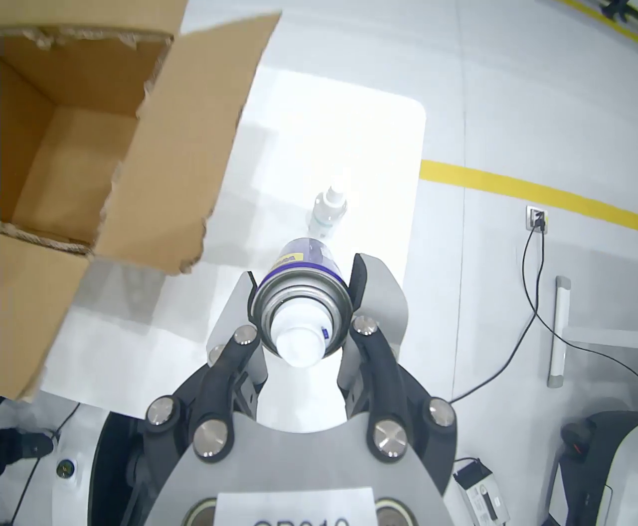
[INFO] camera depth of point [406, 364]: 34.8 inches.
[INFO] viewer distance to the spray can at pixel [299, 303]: 3.6 inches.
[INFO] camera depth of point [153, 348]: 13.5 inches.
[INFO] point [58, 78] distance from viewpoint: 11.5 inches.
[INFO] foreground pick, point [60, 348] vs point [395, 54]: Point [60, 348].
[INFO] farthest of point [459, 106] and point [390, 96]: Point [459, 106].
